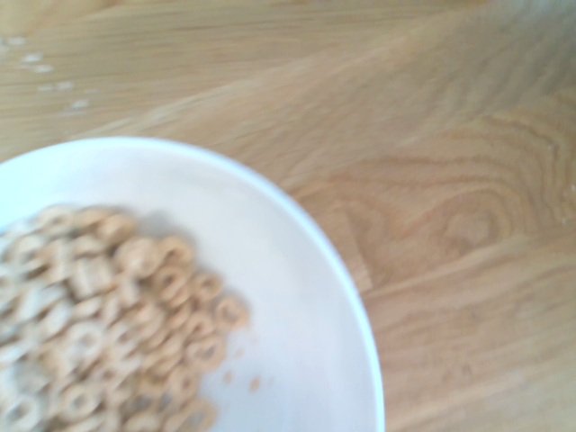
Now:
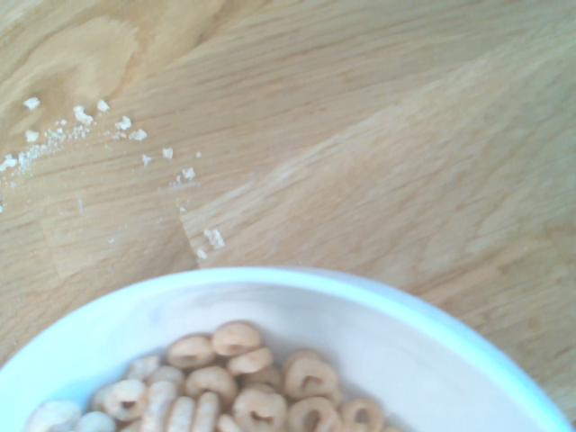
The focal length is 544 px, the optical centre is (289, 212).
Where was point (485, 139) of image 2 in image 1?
[303, 111]
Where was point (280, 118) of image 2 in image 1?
[161, 73]
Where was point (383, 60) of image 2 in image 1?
[243, 46]
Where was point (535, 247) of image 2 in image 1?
[324, 186]
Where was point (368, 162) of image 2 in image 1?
[222, 115]
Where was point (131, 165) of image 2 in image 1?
[33, 91]
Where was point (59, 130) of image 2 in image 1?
out of view
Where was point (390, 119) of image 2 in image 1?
[242, 87]
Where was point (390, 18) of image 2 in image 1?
[251, 18]
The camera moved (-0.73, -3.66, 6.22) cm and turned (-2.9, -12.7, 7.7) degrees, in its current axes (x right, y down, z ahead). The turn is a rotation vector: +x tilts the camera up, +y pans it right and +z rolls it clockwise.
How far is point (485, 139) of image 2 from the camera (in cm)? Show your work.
In image 1: (303, 111)
Lens distortion: small
Without the rotation = (303, 111) rotated by (2.9, 12.7, -7.7) degrees = (411, 70)
Shift in x = 411 - 485 = -74 px
Pixels from centre = 411 - 289 = 122 px
Depth = (focal length * move right - pixels from centre * move ahead) / shift = (544 * (-0.73) - 122 * 6.22) / (-74) = (-397.12 - 758.84) / (-74) = -1155.96 / (-74) = 15.6 cm
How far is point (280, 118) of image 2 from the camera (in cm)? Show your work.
In image 1: (161, 73)
Lens distortion: small
Without the rotation = (161, 73) rotated by (2.9, 12.7, -7.7) degrees = (264, 58)
Shift in y = 58 - 118 = -60 px
Pixels from centre = 58 - 212 = -154 px
Depth = (focal length * move down - pixels from centre * move ahead) / shift = (544 * (-3.66) - (-154) * 6.22) / (-60) = (-1991.04 - (-957.88)) / (-60) = -1033.16 / (-60) = 17.2 cm
